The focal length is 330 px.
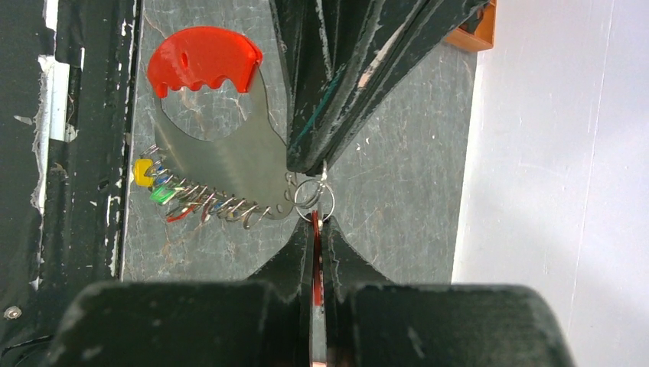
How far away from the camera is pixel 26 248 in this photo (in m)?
0.288

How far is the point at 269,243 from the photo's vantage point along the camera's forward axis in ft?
1.489

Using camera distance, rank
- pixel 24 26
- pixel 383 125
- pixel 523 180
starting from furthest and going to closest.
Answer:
pixel 523 180 > pixel 383 125 > pixel 24 26

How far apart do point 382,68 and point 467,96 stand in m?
0.751

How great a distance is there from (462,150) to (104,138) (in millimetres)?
706

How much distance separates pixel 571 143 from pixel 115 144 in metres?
0.779

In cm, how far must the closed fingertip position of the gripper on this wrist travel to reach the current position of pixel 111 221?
27.9

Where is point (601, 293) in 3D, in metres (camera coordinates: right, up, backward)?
(0.521, -0.204, -0.614)

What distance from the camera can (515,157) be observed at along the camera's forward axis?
2.405 feet

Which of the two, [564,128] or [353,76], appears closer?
[353,76]

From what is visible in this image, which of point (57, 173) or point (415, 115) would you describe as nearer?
point (57, 173)

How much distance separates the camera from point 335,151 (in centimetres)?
12.0

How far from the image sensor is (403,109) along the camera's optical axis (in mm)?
617

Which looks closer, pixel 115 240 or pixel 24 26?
pixel 24 26

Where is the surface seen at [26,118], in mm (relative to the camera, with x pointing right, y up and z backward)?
(-253, 56, -280)

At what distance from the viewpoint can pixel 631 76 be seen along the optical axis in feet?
1.950

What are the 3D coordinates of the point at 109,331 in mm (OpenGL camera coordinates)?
(-20, -14, -31)

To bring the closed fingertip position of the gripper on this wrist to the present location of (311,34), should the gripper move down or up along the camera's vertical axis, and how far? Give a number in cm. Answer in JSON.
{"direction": "up", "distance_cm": 7.0}

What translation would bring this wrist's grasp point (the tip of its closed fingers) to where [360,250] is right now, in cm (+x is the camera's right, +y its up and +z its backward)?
(6.8, -9.8, -42.6)

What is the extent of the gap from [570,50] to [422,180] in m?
0.397

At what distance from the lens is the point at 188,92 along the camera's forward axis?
366 millimetres

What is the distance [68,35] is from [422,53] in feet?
1.093

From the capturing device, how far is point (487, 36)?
708 mm

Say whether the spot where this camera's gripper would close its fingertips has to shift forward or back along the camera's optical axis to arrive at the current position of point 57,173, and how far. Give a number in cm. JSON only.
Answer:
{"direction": "forward", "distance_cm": 14.8}

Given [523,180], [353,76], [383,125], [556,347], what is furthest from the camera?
[523,180]

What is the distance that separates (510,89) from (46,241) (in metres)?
0.854

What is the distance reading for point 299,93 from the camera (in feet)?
0.399
